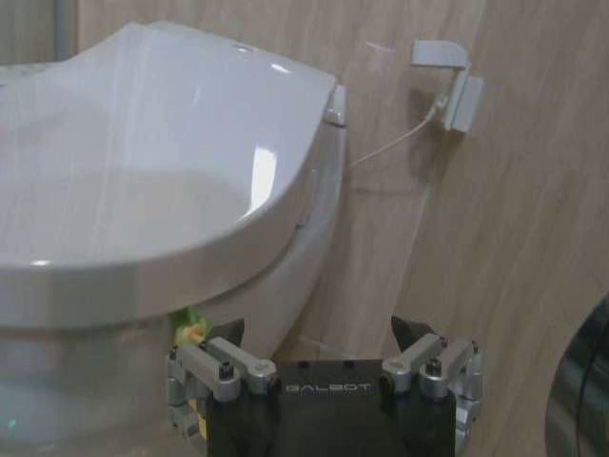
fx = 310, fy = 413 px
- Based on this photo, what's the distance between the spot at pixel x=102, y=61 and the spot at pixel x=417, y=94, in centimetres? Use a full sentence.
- The Euclidean distance from the spot at pixel x=102, y=61 to the spot at pixel x=417, y=94 measures 64.0 cm.
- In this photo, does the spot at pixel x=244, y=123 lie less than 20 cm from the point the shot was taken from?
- no
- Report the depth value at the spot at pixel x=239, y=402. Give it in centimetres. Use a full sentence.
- Relative to the camera, the spot at pixel x=239, y=402 sits at a depth of 11.9 cm.
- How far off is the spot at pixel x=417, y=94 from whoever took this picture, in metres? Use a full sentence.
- The spot at pixel x=417, y=94 lies at roughly 0.740 m from the camera.
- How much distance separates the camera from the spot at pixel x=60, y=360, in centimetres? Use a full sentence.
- The distance from the camera to the spot at pixel x=60, y=360 is 21.3 cm.
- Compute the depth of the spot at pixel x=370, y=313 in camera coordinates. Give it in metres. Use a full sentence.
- The spot at pixel x=370, y=313 appears at a camera distance of 0.846 m.
